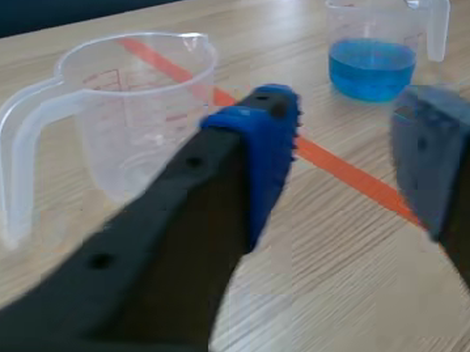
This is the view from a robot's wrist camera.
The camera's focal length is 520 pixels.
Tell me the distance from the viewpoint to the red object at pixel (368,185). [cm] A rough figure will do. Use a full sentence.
Relative to the camera, the red object at pixel (368,185) sits at a depth of 35 centimetres.
